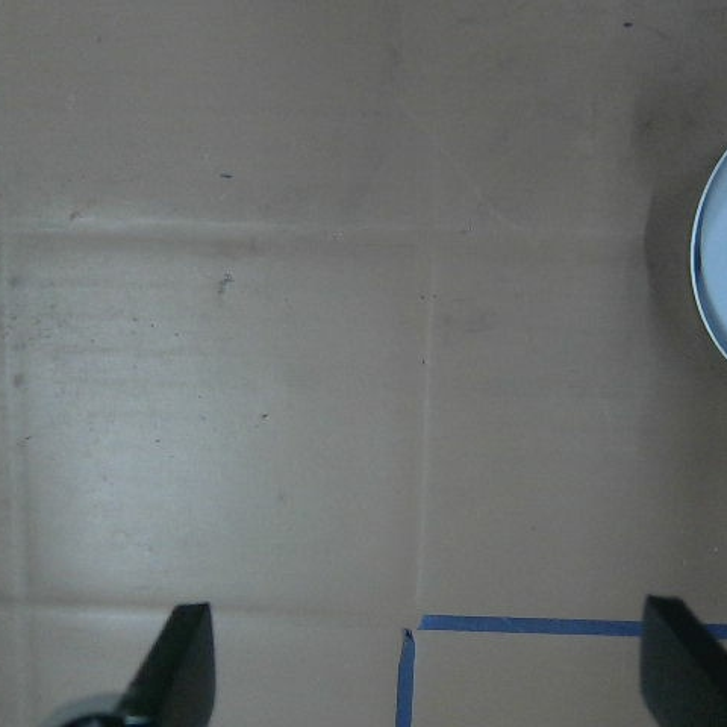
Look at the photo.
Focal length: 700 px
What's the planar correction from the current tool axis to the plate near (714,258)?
18.0 centimeters to the right, 9.6 centimeters up

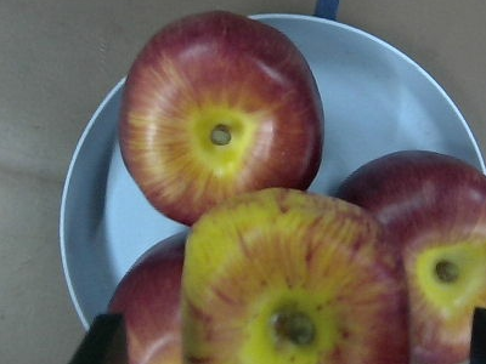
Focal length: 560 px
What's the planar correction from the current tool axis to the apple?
0.4 centimeters to the left, 2.0 centimeters up

